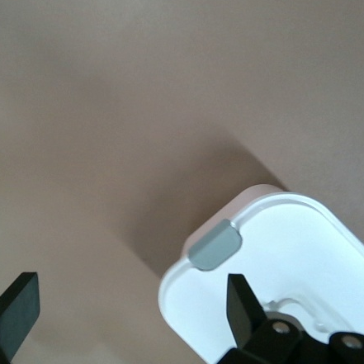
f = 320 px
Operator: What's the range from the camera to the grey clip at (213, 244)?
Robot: 36.0 centimeters.
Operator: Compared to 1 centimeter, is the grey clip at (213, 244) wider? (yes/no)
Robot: Yes.
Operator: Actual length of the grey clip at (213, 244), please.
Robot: 6.5 centimeters.
